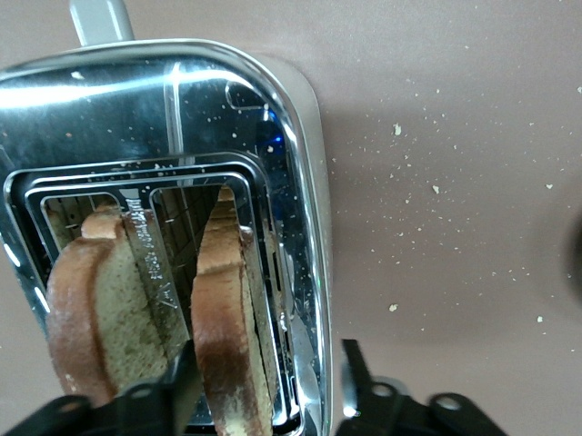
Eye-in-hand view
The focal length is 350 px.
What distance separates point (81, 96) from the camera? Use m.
0.133 m
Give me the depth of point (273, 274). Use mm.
159 mm
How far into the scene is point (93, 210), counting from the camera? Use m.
0.170 m
